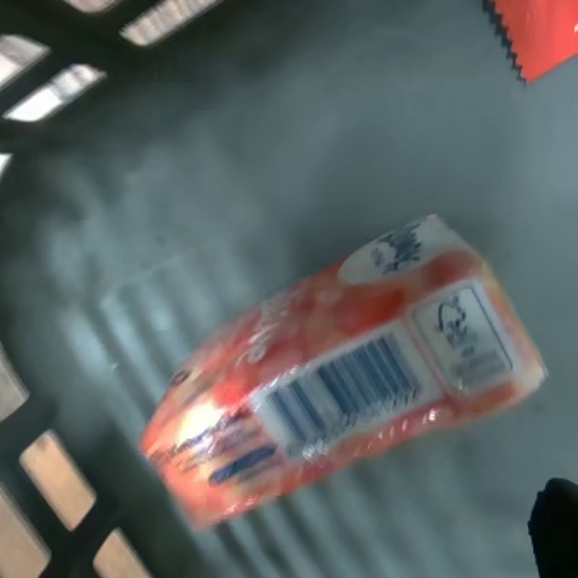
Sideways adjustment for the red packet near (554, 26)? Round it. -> Right 6 cm.
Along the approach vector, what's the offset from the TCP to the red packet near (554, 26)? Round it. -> 6 cm.
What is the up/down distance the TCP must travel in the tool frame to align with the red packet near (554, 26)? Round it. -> Up 7 cm.
